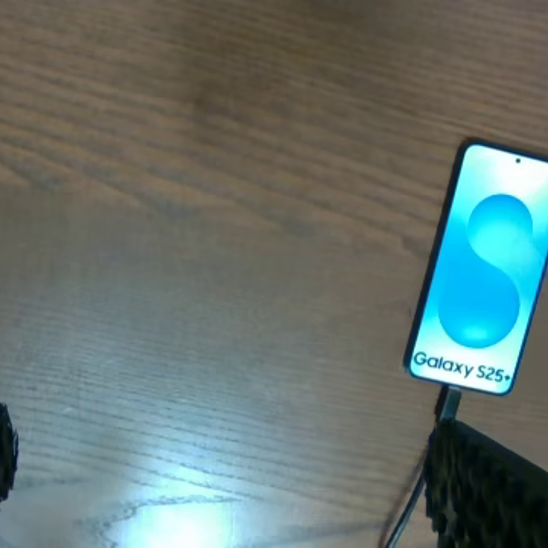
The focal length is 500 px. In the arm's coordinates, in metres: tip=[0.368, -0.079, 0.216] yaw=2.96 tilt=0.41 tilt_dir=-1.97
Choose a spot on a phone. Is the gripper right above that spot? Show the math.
Phone: at (509, 183)
Going straight down, the gripper lands at: (186, 307)
Offset right in the image ≈ 0.207 m
Offset up in the image ≈ 0.082 m
Image right, in the arm's axes = (cos(yaw), sin(yaw)) = (cos(2.96), sin(2.96)) = (-0.984, 0.181)
Image up, in the arm's axes = (-sin(yaw), cos(yaw)) = (-0.181, -0.984)
Move = offset right × image right + offset up × image up = 0.207 × (-0.984, 0.181) + 0.082 × (-0.181, -0.984) = (-0.219, -0.043) m
New position = tip + move = (0.368, -0.079) + (-0.219, -0.043) = (0.149, -0.122) m
Length of the move = √((-0.219)² + (-0.043)²) = 0.223 m
Lined up (within 0.02 m)? 0.223 ≥ 0.02, so no
